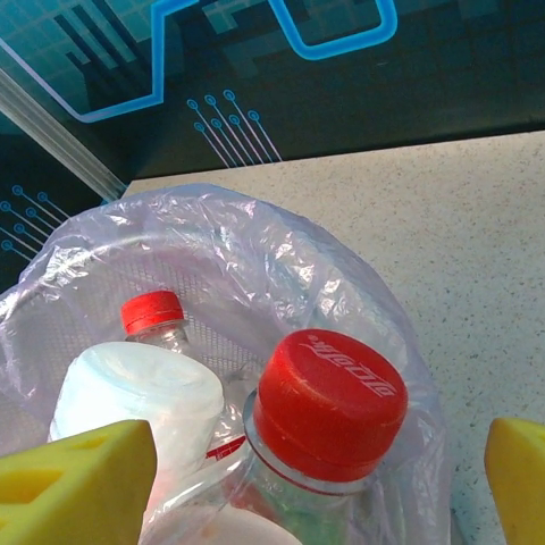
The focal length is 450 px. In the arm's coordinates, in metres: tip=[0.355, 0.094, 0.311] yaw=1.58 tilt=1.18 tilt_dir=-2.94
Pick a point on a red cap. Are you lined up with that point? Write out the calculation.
Red cap: pixel (329, 409)
Spot straight below the gripper: (319, 442)
Error right in the image ≈ 0.008 m
Error up in the image ≈ 0.001 m
Image right, in the arm's axes = (cos(yaw), sin(yaw)) = (cos(1.58), sin(1.58)) = (-0.009, 1.000)
Image up, in the arm's axes = (-sin(yaw), cos(yaw)) = (-1.000, -0.009)
Move = error right × image right + error up × image up = 0.008 × (-0.009, 1.000) + 0.001 × (-1.000, -0.009) = (-0.001, 0.008) m
Target = tip + move = (0.355, 0.094) + (-0.001, 0.008) = (0.354, 0.102) m
Distance to move = √((-0.001)² + 0.008²) = 0.008 m
Lined up (within 0.02 m)? 0.008 < 0.02, so yes
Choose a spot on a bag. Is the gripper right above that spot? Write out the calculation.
Bag: pixel (257, 273)
Spot straight below the gripper: (319, 442)
Error right in the image ≈ -0.029 m
Error up in the image ≈ 0.066 m
Image right, in the arm's axes = (cos(yaw), sin(yaw)) = (cos(1.58), sin(1.58)) = (-0.009, 1.000)
Image up, in the arm's axes = (-sin(yaw), cos(yaw)) = (-1.000, -0.009)
Move = error right × image right + error up × image up = -0.029 × (-0.009, 1.000) + 0.066 × (-1.000, -0.009) = (-0.066, -0.030) m
Target = tip + move = (0.355, 0.094) + (-0.066, -0.030) = (0.289, 0.064) m
Distance to move = √((-0.066)² + (-0.030)²) = 0.072 m
Lined up (within 0.02 m)? 0.072 ≥ 0.02, so no
